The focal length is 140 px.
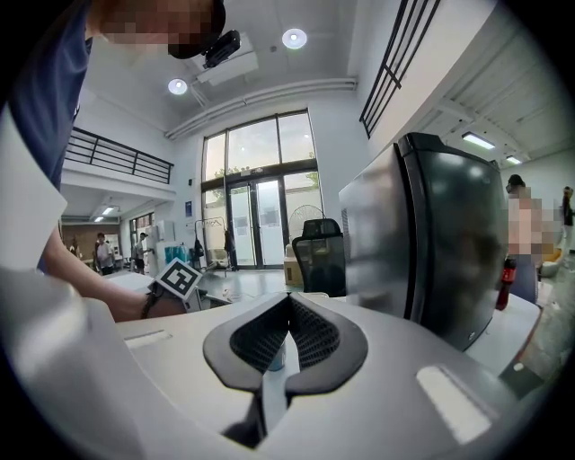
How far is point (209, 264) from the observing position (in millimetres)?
3660

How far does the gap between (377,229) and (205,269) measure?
4246 mm

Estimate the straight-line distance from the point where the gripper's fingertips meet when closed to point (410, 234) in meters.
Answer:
0.194

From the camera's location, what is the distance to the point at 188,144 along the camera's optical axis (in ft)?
11.523

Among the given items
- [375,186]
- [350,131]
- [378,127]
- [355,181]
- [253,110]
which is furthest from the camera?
[253,110]

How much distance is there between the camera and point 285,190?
10.898ft

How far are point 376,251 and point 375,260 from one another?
24 mm

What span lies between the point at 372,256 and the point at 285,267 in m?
2.342

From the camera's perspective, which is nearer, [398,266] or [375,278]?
[398,266]

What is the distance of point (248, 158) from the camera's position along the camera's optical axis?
347.5cm

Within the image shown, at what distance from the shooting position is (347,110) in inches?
103.56

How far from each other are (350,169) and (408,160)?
305.7 cm

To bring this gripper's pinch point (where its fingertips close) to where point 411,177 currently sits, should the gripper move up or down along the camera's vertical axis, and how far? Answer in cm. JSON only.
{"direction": "up", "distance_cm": 12.3}

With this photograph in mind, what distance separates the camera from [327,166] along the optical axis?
9.244 ft

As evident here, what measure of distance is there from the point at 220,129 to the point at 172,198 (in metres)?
2.716

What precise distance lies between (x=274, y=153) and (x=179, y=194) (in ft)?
10.603

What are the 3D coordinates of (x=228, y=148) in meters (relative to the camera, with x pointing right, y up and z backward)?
(-1.821, 2.407, -3.596)

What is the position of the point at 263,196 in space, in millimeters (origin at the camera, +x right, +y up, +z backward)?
(-648, 822, -3453)

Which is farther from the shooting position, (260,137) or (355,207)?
(260,137)

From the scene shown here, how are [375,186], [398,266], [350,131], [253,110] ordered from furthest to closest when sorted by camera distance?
[253,110]
[350,131]
[375,186]
[398,266]

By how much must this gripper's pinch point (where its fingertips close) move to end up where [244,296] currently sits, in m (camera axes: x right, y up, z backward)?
(-0.742, -1.115, -2.018)

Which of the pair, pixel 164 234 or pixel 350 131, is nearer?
pixel 350 131

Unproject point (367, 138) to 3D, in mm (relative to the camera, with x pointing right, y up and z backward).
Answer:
(1841, 2070, -2563)

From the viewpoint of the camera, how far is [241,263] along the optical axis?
3.596m

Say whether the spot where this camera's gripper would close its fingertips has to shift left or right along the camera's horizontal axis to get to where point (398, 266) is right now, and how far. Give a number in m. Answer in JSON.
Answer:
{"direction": "right", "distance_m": 0.190}

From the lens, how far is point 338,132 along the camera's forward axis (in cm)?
272.0

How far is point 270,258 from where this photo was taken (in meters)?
3.455
